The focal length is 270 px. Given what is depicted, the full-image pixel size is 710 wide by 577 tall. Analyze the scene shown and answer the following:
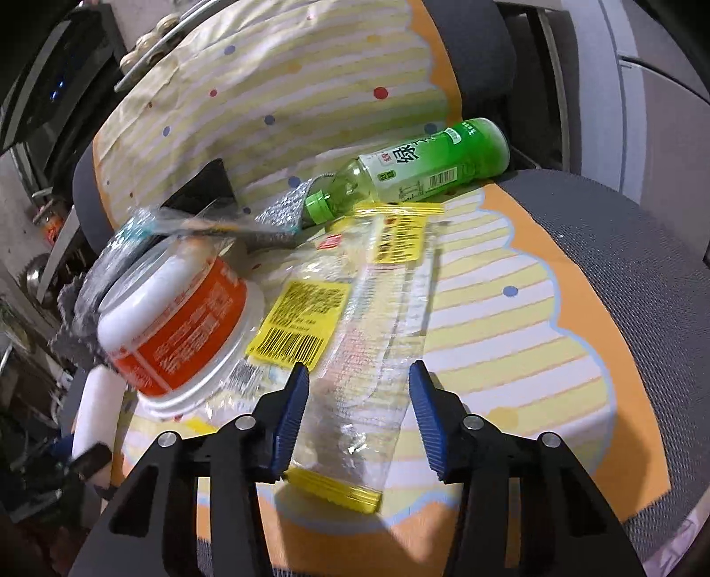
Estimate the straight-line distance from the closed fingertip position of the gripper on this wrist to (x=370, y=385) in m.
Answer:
0.007

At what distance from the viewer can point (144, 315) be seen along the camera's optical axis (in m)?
0.12

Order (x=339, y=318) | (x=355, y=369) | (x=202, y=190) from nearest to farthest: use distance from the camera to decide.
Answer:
(x=355, y=369) → (x=339, y=318) → (x=202, y=190)

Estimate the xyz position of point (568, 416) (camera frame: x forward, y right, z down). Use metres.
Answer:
(0.082, 0.088, 0.048)

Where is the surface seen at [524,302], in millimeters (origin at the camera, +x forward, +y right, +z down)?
(131, 92, 0)

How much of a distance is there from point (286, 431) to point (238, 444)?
18 mm

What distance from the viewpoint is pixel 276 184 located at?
0.30 meters

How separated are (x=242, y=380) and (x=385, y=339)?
0.296 feet

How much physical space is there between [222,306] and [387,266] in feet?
0.37

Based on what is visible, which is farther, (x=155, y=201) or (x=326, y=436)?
(x=155, y=201)

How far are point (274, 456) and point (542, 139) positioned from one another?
64.5cm

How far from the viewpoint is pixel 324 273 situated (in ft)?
0.69

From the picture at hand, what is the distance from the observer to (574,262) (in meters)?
0.13

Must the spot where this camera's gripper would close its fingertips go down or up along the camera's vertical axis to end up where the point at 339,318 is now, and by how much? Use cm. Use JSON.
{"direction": "up", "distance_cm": 2.7}

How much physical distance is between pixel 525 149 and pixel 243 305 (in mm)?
683

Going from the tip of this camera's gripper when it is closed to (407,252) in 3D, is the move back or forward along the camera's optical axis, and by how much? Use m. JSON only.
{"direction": "forward", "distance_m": 0.048}

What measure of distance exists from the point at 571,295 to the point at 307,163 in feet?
0.94

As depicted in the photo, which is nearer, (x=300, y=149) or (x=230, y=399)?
(x=230, y=399)

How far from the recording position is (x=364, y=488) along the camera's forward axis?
0.308 ft

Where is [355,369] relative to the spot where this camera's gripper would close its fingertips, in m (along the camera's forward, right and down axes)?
(0.011, -0.002, -0.002)

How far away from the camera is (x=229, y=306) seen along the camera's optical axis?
16.4cm

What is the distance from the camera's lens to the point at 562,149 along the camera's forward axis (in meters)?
0.34

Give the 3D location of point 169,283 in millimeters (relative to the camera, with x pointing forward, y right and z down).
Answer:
(130, -108, -11)

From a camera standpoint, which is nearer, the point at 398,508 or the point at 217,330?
the point at 398,508

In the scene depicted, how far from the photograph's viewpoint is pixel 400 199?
0.780 feet

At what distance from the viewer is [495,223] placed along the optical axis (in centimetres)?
18.8

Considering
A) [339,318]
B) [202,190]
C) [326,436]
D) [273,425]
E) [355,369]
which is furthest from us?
[202,190]
